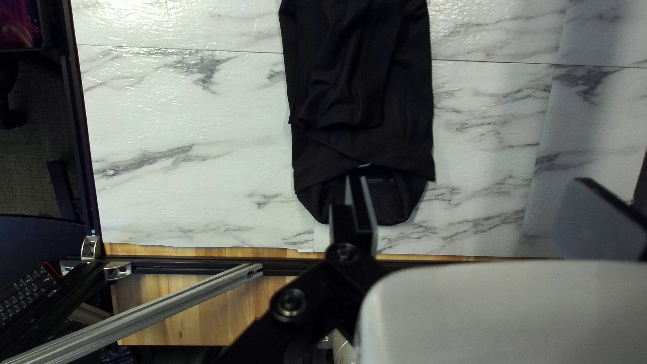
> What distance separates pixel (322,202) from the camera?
47.1 centimeters
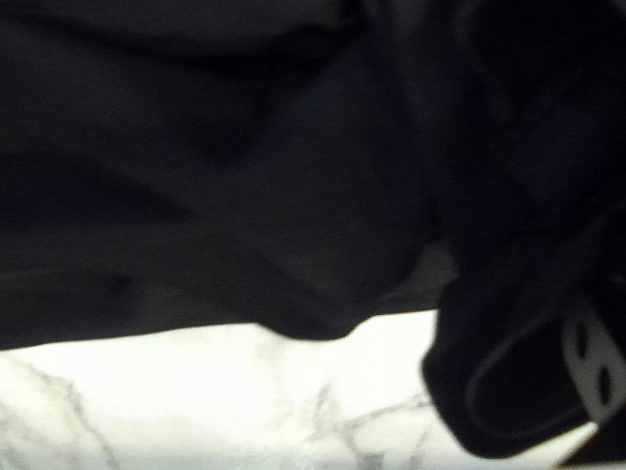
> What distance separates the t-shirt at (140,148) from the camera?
16.5 centimeters
